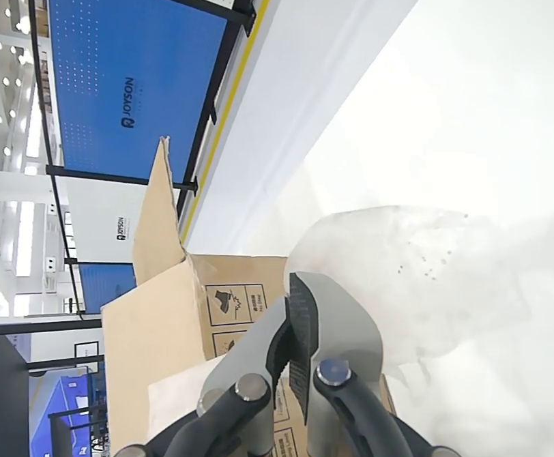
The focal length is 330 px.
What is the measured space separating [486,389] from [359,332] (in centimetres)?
16.8

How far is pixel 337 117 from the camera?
350 millimetres

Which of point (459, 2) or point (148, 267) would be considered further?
point (148, 267)

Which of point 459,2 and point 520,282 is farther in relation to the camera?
point 459,2

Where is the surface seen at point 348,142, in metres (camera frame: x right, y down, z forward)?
(0.070, -0.081, 0.331)

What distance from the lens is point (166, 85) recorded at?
1.864 m

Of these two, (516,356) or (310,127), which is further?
(310,127)

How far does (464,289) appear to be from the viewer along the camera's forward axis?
0.211 m

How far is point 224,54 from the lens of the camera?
178.6cm

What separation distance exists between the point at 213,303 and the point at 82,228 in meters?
2.685

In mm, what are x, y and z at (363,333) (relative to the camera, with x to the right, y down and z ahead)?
(25, 32, 92)

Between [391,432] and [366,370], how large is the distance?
0.075 ft

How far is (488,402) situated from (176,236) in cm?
25.6

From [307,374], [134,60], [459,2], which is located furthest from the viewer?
[134,60]

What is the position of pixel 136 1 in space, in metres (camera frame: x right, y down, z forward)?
(-0.621, -0.990, 1.580)

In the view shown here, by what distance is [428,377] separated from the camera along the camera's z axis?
0.231 metres

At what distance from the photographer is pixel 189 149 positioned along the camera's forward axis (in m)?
2.199

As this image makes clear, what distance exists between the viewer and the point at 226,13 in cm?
165.3

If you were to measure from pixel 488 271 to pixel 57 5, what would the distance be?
2000 millimetres

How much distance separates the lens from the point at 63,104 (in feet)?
6.110

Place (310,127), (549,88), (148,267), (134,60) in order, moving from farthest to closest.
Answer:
(134,60)
(310,127)
(148,267)
(549,88)

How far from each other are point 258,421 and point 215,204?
2.063 meters

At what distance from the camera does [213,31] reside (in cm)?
170.5
